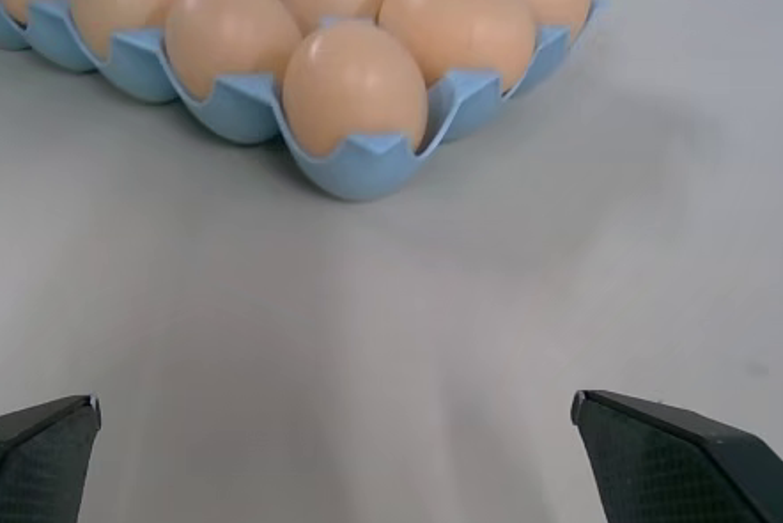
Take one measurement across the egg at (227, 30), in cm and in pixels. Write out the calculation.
True size ≈ 3.9 cm
Endpoints: (164, 45), (290, 16)
Size in the image = √((290 - 164)² + (45 - 16)²) = 129 px
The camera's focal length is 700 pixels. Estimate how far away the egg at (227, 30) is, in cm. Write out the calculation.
Distance from the camera = focal length · true size / size in the image = 700 · 3.9 / 129 = 21.2 cm
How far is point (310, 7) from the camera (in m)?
0.231
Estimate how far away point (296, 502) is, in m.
0.138
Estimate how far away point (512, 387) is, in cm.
15.9
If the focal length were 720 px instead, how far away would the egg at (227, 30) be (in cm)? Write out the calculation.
Distance from the camera = focal length · true size / size in the image = 720 · 3.9 / 129 = 21.8 cm
